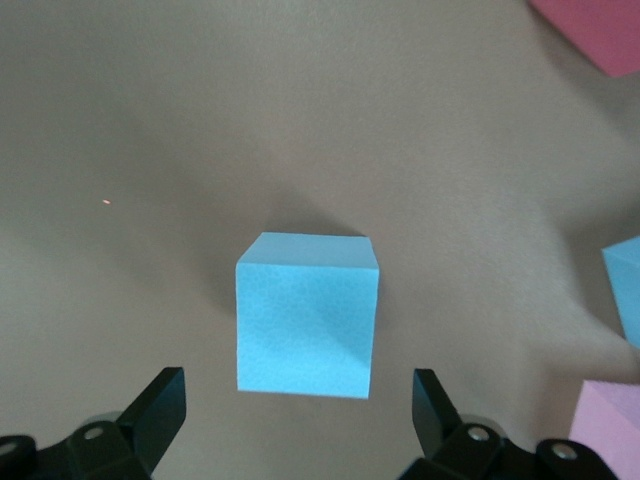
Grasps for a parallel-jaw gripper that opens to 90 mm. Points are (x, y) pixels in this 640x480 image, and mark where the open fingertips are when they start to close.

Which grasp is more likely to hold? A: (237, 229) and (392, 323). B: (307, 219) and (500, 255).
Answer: A

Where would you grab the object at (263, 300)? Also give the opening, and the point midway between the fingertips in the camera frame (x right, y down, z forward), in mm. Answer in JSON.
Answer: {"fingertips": [[228, 299], [391, 310]], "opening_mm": 77, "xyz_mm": [-7, 29, 185]}

